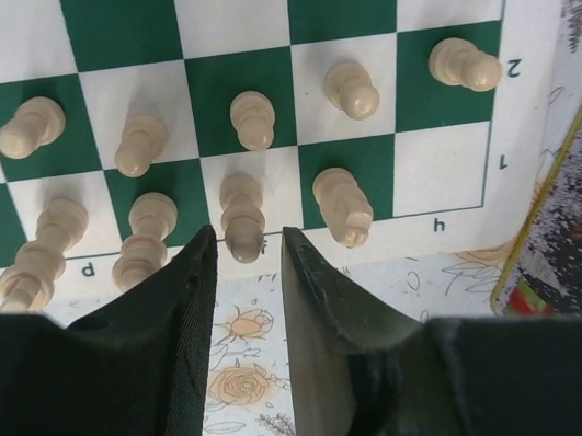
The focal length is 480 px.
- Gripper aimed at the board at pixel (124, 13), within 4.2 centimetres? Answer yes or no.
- no
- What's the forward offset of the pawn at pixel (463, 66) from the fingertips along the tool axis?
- Still 4.1 centimetres.
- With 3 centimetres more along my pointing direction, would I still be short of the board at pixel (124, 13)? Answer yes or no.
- yes
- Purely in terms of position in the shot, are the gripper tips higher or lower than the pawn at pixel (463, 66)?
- In the shot, the gripper tips appear lower than the pawn at pixel (463, 66).
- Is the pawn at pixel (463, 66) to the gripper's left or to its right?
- Going by the photo, right.
